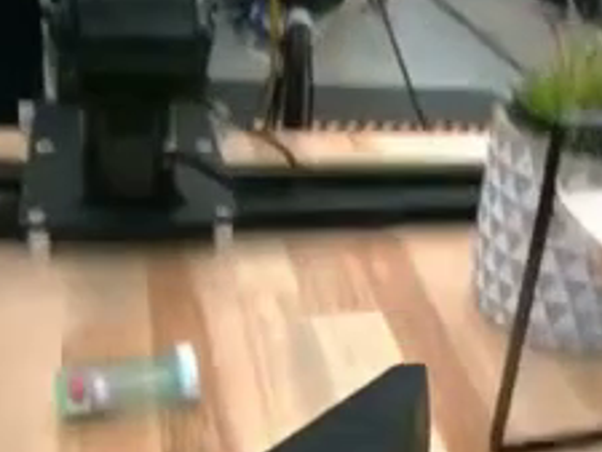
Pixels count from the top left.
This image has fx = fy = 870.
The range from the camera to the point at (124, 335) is 51 cm.
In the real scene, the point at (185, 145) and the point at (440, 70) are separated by 290 cm, point to point.
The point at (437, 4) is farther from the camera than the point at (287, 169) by 366 cm.
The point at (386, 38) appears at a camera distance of 375 cm.
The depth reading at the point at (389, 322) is 53 cm.
